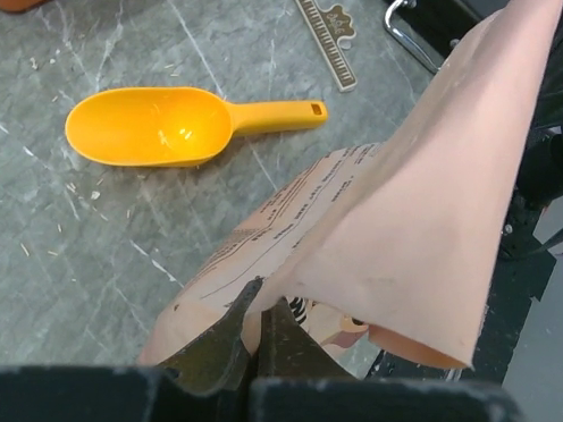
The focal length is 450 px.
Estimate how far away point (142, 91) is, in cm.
31.9
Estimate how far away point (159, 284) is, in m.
0.328
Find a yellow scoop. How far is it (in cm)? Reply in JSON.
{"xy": [137, 125], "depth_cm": 32.0}
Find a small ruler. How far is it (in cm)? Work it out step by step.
Location: (332, 25)
Edge pixels: (315, 35), (351, 17)
Span in pixels = sqrt((351 - 315)^2 + (35 - 17)^2) = 40 px
Physical span ≈ 4.4 cm
Depth = focal length * physical span / span in pixels = 450 * 4.4 / 40 = 49.5 cm
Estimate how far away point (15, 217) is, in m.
0.306
